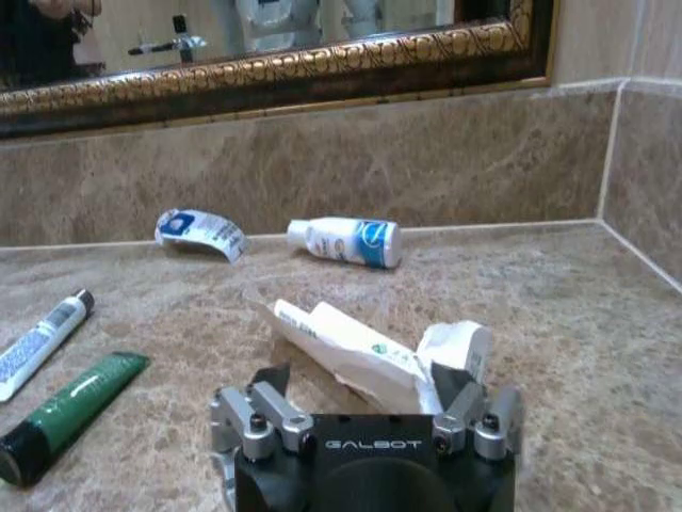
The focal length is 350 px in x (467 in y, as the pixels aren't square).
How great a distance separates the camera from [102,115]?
0.480 m

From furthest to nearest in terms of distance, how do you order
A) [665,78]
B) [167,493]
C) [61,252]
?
[61,252], [665,78], [167,493]

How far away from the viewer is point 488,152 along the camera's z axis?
421 mm

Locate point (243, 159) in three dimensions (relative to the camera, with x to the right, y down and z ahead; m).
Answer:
(-0.137, -0.106, 0.472)

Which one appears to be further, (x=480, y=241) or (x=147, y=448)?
(x=480, y=241)

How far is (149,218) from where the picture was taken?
1.709 feet

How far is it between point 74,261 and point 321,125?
0.395 m

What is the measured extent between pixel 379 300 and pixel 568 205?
0.269 meters

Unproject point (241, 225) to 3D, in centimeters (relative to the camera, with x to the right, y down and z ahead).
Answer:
(-14.8, -4.1, 50.1)

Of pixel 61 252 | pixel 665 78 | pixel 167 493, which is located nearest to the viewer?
pixel 167 493

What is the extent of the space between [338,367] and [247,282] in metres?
0.198

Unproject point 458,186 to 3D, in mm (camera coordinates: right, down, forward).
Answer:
(146, -74, 438)

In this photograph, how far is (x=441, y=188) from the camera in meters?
0.443

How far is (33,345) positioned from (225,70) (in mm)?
295

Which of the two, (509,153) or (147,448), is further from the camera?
(509,153)

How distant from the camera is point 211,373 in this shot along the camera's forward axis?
28.3 centimetres

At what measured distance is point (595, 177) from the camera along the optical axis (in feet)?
1.349

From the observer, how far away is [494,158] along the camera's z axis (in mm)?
422

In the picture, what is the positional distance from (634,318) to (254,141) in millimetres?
431

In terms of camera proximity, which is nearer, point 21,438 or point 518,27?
point 21,438

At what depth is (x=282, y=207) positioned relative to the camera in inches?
19.03

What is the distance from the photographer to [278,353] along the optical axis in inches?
11.61

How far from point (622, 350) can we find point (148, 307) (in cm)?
44.1
